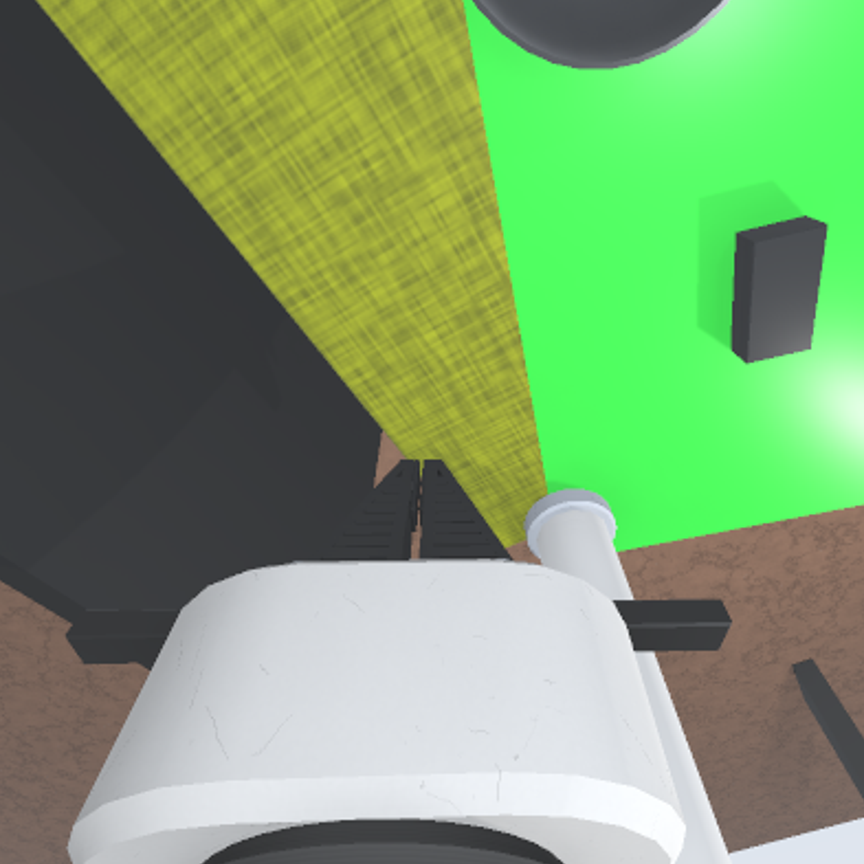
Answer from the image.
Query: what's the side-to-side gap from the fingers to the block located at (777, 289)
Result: Right: 0.244 m.
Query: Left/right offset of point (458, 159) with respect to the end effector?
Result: Right: 0.011 m.
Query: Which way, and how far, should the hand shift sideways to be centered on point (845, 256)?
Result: Right: 0.309 m.
